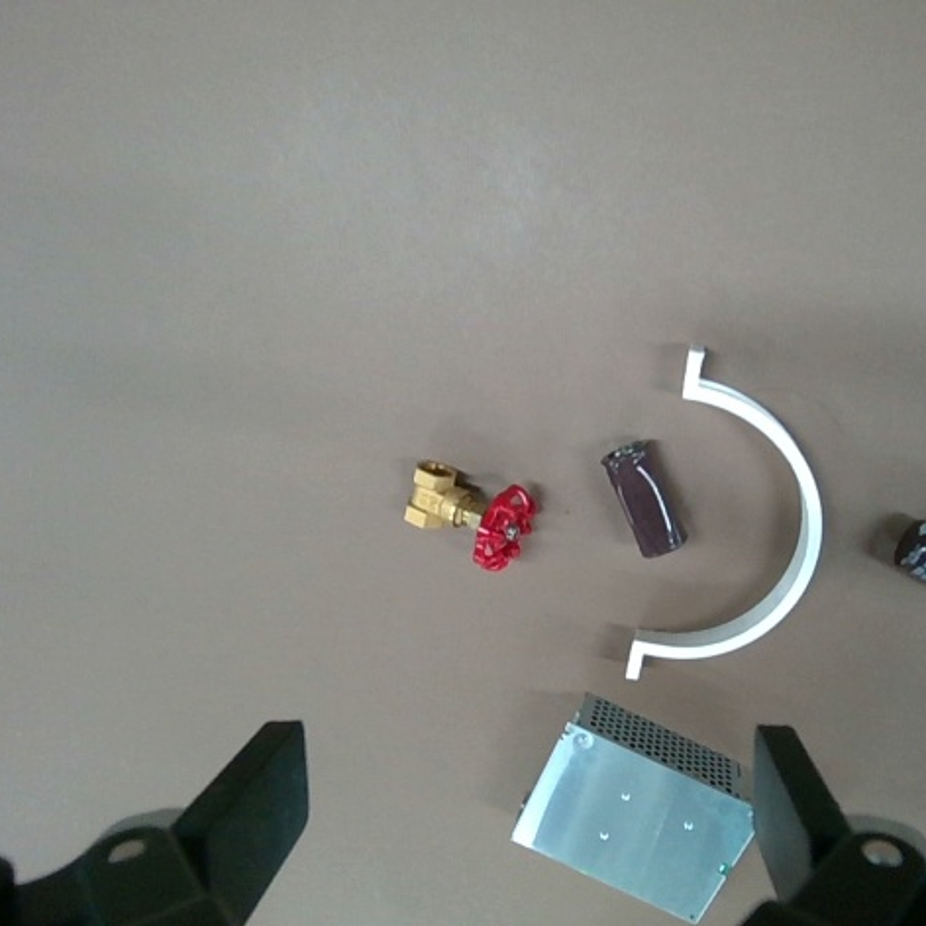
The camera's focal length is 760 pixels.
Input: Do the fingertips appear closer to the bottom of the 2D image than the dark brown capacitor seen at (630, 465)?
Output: Yes
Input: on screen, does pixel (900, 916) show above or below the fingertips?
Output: Below
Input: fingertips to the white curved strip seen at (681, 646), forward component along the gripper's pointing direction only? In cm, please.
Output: ~27.9 centimetres
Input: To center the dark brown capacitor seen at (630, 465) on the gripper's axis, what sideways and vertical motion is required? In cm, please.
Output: Right 4.0 centimetres; up 4.7 centimetres
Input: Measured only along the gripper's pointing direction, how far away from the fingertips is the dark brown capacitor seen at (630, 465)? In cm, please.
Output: ~26.5 centimetres
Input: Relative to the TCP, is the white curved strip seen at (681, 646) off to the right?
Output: Yes
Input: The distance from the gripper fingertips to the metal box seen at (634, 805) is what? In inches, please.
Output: ~13.0 inches
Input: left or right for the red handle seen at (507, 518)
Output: Left
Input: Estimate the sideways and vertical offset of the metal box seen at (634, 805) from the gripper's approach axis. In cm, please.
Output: Right 4.5 centimetres; down 16.2 centimetres
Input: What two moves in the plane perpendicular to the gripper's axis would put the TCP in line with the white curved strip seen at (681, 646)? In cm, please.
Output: Right 7.1 centimetres; down 6.1 centimetres
